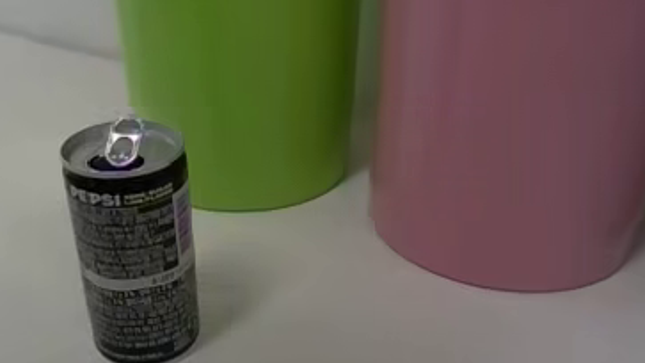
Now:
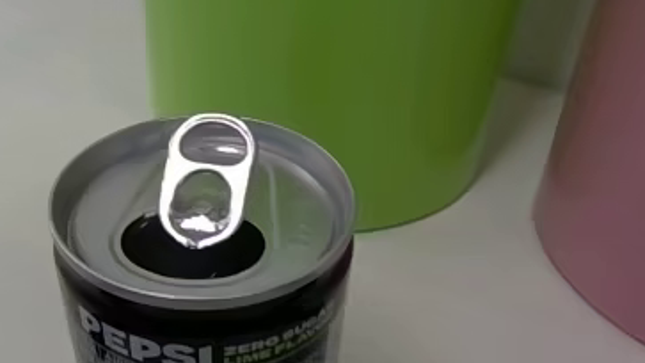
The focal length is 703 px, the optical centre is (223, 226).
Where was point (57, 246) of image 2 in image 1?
[64, 164]
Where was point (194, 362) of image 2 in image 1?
[113, 202]
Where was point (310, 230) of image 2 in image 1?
[161, 156]
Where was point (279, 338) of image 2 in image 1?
[147, 194]
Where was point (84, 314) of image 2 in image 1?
[72, 188]
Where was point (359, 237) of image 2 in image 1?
[255, 213]
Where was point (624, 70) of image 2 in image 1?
[382, 104]
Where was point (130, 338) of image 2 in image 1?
[89, 194]
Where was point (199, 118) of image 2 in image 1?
[123, 117]
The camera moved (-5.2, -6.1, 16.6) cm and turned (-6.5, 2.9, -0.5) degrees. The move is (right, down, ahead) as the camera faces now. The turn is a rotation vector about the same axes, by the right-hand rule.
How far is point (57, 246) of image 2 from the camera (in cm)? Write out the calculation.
Same point in image 1: (64, 164)
Lens distortion: small
With the camera's turn undone = (64, 164) rotated by (6.5, -2.9, 0.5) degrees = (24, 79)
Parallax in y = 79 − 246 = -167 px
Pixels from centre = 79 − 226 = -147 px
Depth = (focal length × move down − pixels from centre × move ahead) ÷ parallax = (703 × (-6.1) − (-147) × 16.6) ÷ (-167) = (-4288.3 − (-2440.2)) ÷ (-167) = -1848.1 ÷ (-167) = 11.1 cm
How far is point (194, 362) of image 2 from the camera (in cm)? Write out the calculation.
Same point in image 1: (113, 202)
Lens distortion: small
With the camera's turn undone = (113, 202) rotated by (6.5, -2.9, 0.5) degrees = (75, 120)
Parallax in y = 120 − 362 = -242 px
Pixels from centre = 120 − 226 = -106 px
Depth = (focal length × move down − pixels from centre × move ahead) ÷ parallax = (703 × (-6.1) − (-106) × 16.6) ÷ (-242) = (-4288.3 − (-1759.6)) ÷ (-242) = -2528.7 ÷ (-242) = 10.4 cm
